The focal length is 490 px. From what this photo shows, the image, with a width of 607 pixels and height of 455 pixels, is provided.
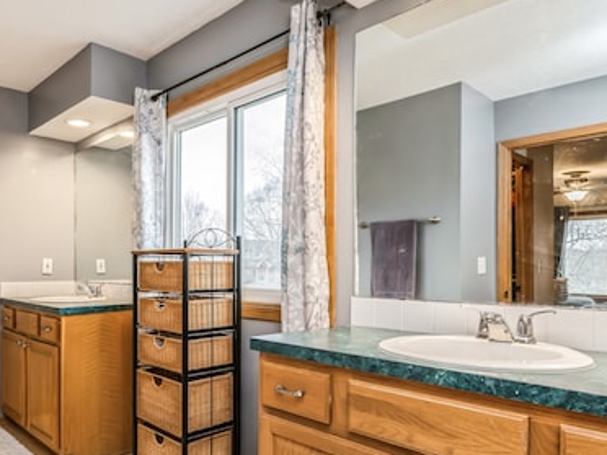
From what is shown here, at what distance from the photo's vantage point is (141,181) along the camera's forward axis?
2721 mm

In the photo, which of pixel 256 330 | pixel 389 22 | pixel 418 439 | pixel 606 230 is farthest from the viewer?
pixel 256 330

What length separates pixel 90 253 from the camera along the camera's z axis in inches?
133

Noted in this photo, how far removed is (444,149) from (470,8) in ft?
1.46

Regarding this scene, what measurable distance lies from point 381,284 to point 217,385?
845mm

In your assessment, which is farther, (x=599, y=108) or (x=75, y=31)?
(x=75, y=31)

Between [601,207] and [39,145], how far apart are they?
3390 millimetres

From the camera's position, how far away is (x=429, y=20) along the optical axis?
1817mm

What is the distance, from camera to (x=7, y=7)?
2267 mm

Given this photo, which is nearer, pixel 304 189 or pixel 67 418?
pixel 304 189

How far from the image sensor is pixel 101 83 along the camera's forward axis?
8.86 feet

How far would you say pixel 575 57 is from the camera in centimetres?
155

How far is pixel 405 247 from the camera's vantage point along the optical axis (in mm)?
1843

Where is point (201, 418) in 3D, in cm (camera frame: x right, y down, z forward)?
(-44, 82, 199)

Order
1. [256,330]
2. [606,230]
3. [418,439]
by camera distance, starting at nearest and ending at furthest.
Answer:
1. [418,439]
2. [606,230]
3. [256,330]

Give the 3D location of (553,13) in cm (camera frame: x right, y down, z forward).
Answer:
(72, -62, 159)

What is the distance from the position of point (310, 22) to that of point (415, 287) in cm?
111

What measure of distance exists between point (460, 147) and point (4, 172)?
298 cm

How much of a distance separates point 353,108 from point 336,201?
364 millimetres

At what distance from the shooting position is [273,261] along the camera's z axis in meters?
2.36

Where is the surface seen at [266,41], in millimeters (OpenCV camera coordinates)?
(-178, -825, 2248)

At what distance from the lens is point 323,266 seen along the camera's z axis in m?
1.89

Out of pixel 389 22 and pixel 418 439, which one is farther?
pixel 389 22
